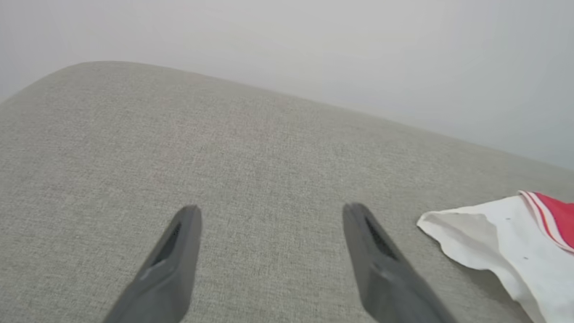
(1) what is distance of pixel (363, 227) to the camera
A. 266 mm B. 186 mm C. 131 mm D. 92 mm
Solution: D.
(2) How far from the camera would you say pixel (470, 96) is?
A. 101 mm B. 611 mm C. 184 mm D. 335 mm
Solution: B.
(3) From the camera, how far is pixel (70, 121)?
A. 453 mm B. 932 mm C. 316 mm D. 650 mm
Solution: C.
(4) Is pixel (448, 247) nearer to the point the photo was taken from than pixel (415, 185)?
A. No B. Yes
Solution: B.
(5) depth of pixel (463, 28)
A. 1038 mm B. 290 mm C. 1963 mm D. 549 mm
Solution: D.
